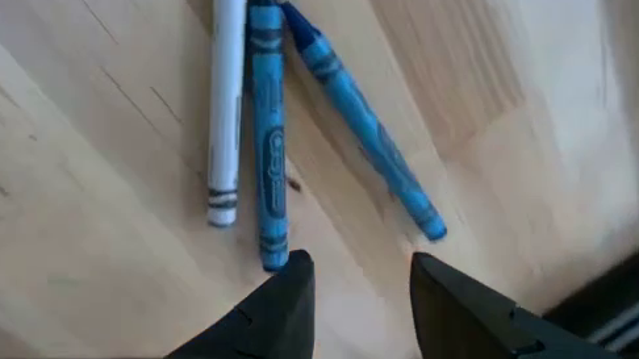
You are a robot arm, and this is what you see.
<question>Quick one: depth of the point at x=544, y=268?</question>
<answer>18.1 cm</answer>
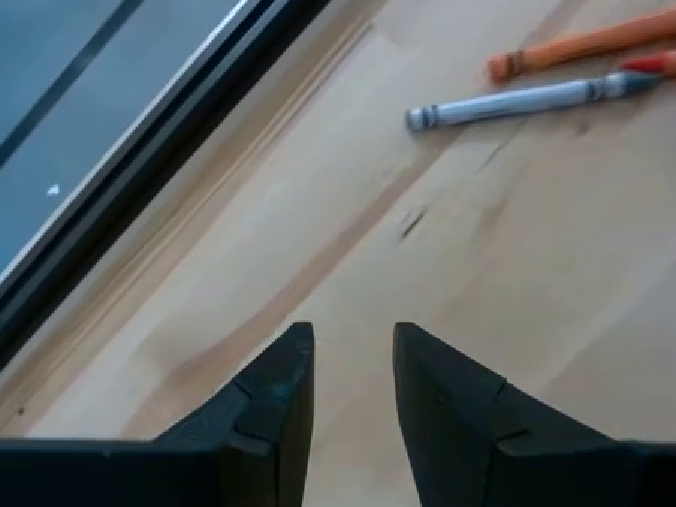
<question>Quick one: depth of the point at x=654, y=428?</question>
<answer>16.0 cm</answer>
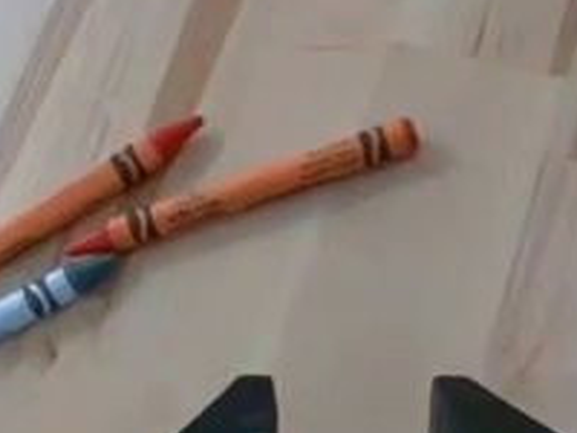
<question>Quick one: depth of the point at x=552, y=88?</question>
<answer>23.6 cm</answer>
